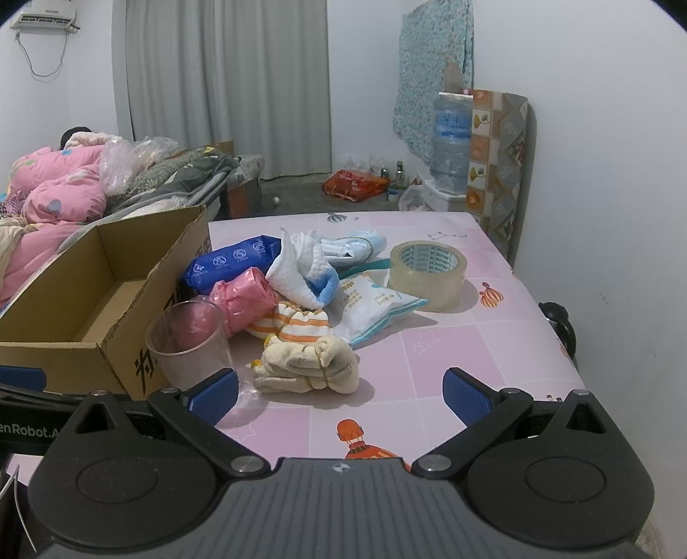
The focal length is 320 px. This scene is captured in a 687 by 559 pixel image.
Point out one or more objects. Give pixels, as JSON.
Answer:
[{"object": "box", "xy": [171, 301]}, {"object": "clear plastic cup", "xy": [189, 340]}, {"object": "tape roll", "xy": [427, 269]}]

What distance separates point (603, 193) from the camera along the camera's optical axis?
1.953 ft

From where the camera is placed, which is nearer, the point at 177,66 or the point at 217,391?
the point at 217,391

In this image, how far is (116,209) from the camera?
734mm

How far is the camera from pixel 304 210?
205.5 cm

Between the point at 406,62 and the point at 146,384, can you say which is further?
the point at 406,62

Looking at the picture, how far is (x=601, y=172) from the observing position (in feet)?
1.921

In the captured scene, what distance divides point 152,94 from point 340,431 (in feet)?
11.020

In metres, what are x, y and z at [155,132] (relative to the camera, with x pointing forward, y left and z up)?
(2.447, 1.814, 1.572)

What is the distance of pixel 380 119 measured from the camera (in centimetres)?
242.8

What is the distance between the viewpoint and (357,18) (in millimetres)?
1897

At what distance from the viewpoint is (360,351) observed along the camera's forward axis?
333mm

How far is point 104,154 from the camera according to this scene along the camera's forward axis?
687 millimetres

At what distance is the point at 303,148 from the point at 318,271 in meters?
2.750

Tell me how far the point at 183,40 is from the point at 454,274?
10.695ft

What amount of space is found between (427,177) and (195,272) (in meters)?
1.987

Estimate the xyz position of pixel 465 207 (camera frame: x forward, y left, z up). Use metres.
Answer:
(1.143, -0.475, 0.332)
